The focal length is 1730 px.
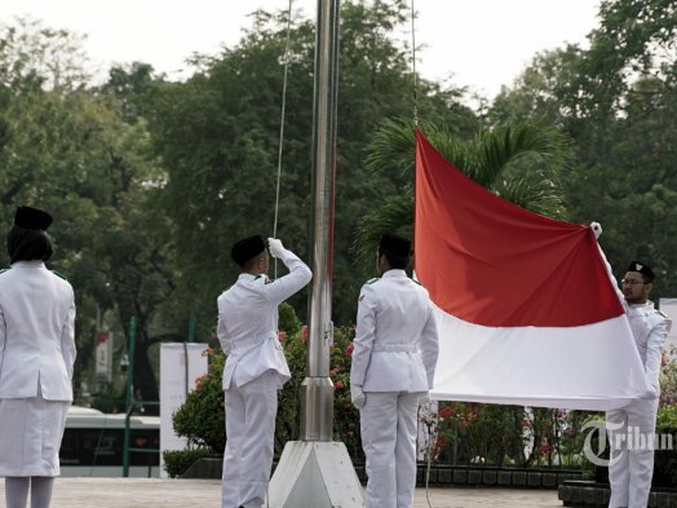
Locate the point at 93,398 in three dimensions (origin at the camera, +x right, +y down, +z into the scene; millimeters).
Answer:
(-10195, 6026, 72079)

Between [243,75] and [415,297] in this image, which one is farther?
[243,75]

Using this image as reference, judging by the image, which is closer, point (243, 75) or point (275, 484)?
point (275, 484)

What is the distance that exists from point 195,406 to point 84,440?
99.8 ft

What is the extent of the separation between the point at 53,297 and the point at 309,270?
2548mm

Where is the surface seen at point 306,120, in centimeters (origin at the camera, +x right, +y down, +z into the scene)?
(-84, -354, 4618)

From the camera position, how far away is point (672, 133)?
175ft

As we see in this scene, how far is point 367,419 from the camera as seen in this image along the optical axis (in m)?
11.5

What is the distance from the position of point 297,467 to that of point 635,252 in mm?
37873

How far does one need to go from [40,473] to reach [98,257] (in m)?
53.6

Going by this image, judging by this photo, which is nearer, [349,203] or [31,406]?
[31,406]

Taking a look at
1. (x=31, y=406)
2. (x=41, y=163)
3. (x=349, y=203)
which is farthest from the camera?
(x=41, y=163)

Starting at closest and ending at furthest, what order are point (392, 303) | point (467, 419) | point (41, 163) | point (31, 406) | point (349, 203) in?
point (31, 406) → point (392, 303) → point (467, 419) → point (349, 203) → point (41, 163)

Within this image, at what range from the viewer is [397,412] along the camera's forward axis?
37.9 feet

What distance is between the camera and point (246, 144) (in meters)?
45.2

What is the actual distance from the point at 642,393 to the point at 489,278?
71.6 inches

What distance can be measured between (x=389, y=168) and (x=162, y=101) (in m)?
6.97

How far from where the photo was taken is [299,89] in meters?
46.4

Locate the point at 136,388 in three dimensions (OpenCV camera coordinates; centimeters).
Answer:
(-806, 536, 6905)

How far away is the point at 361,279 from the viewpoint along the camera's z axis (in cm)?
4399

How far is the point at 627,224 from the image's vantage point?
161ft

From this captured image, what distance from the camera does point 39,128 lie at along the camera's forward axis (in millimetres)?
61850

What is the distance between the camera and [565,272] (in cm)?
1323
